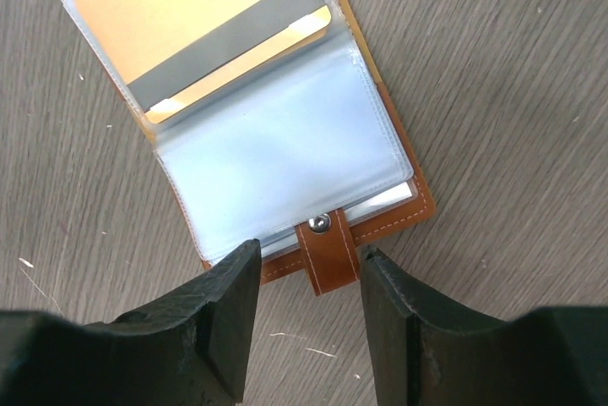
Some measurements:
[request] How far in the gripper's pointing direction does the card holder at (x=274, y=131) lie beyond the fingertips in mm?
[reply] 35 mm.
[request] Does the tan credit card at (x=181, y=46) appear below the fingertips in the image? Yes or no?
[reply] No.
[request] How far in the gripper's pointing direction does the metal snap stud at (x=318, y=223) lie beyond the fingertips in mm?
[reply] 8 mm.
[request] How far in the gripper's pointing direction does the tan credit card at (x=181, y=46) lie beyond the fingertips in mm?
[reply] 55 mm.
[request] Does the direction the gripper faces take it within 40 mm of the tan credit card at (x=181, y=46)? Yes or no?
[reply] No.
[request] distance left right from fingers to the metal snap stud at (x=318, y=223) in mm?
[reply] Right by 4 mm.
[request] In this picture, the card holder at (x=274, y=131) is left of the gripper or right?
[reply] Left.
